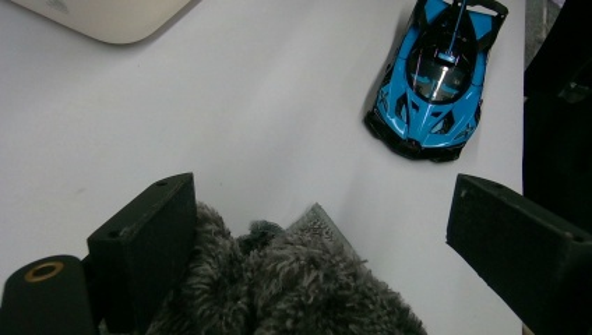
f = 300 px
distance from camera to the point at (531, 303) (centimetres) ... 6.8
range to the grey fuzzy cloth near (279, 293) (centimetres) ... 7.7
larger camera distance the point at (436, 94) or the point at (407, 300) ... point at (436, 94)
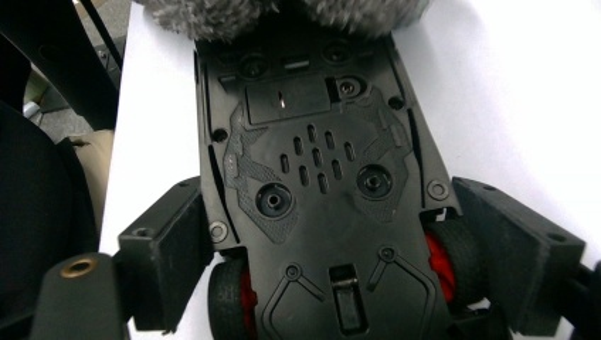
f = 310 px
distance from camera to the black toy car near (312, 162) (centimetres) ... 7.8
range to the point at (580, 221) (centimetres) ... 10.2
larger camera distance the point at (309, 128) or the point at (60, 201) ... point at (60, 201)
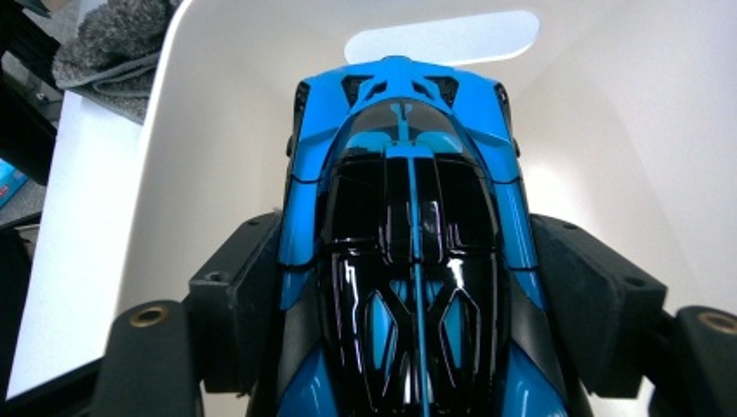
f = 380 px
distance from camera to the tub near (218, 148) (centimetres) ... 13.4
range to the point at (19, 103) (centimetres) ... 41.1
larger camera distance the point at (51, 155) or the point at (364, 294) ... point at (51, 155)
